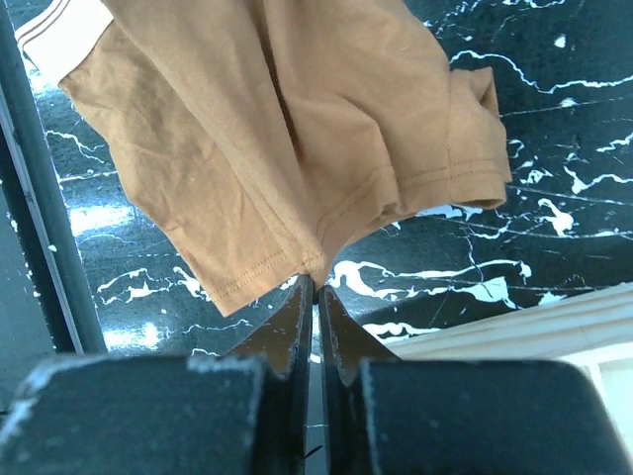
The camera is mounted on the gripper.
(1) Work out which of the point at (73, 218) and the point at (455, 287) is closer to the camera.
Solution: The point at (455, 287) is the nearer one.
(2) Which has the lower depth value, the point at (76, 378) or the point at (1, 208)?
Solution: That would be the point at (76, 378).
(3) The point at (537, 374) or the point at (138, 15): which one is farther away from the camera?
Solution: My answer is the point at (138, 15).
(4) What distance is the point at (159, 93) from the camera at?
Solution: About 20.5 centimeters.
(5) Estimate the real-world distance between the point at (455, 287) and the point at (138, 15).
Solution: 19.7 centimeters or so.
